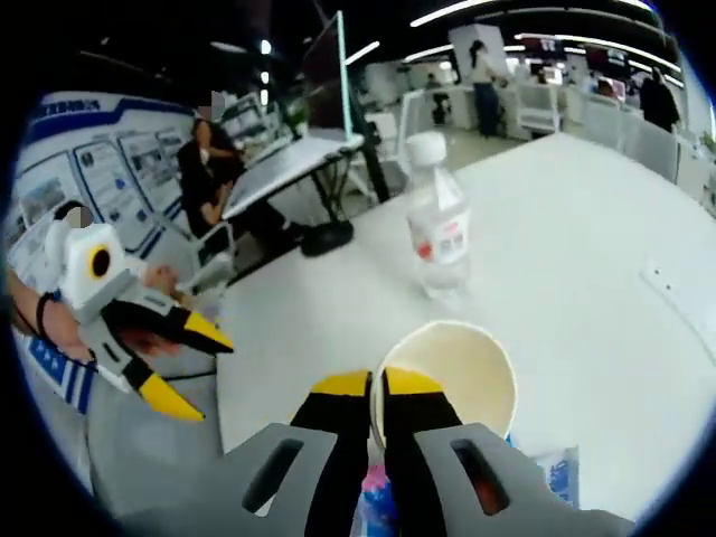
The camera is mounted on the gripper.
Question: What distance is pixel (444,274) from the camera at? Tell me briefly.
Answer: The distance from the camera to pixel (444,274) is 0.223 metres.

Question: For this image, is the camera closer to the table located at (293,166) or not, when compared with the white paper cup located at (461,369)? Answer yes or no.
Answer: No

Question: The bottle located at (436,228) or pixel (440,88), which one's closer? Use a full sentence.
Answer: Out of pixel (440,88) and the bottle located at (436,228), closest to the camera is the bottle located at (436,228).

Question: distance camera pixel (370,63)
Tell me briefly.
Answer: The camera sees pixel (370,63) at a depth of 3.417 metres.

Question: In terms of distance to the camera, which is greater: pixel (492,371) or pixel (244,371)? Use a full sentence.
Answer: Seen from the camera, of pixel (492,371) and pixel (244,371) the further one is pixel (244,371).

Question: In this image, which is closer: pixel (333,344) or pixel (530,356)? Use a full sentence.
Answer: For pixel (333,344) versus pixel (530,356), closer to the camera is pixel (530,356).

